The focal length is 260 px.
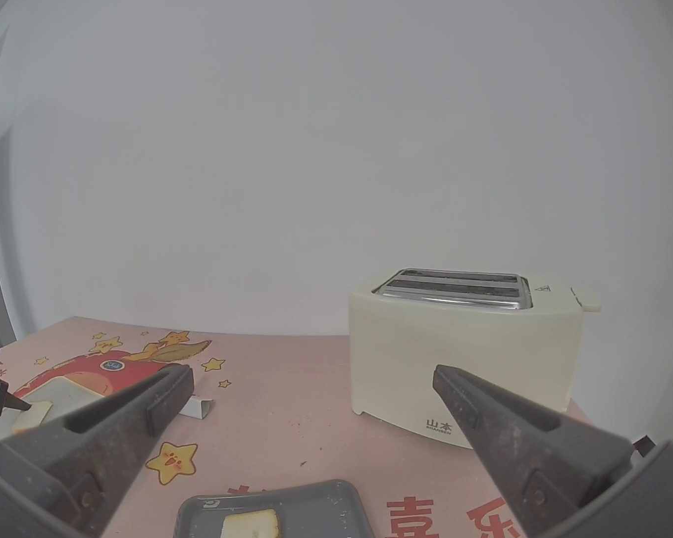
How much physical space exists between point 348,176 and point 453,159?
0.18m

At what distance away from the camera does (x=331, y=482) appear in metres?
0.20

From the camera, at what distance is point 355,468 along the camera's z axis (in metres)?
0.22

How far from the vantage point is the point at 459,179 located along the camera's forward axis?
0.40 metres

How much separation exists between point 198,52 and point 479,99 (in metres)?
0.55

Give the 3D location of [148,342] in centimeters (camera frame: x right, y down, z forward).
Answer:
(-40.3, 16.9, 46.6)

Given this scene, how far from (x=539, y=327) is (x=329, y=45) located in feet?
1.66

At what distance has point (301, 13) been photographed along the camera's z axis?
1.107 feet

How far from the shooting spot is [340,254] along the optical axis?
457mm

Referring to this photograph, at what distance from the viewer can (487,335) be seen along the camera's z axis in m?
0.19

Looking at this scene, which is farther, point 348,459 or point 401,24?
point 401,24

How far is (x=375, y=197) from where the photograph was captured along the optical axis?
0.43 metres

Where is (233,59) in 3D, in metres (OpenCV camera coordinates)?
(-0.193, -0.402, 0.372)

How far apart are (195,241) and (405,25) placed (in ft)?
1.92

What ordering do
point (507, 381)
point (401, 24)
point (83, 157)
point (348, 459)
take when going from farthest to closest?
point (83, 157), point (401, 24), point (348, 459), point (507, 381)

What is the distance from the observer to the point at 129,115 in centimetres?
41.5

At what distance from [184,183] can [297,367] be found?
0.41 meters

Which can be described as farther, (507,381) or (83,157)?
(83,157)

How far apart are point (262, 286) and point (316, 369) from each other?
195 millimetres

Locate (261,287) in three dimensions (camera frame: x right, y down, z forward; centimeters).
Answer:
(-14.7, 3.8, 49.1)

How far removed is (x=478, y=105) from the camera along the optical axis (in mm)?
364

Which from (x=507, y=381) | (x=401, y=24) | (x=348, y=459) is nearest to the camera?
(x=507, y=381)

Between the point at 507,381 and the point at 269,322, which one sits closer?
the point at 507,381
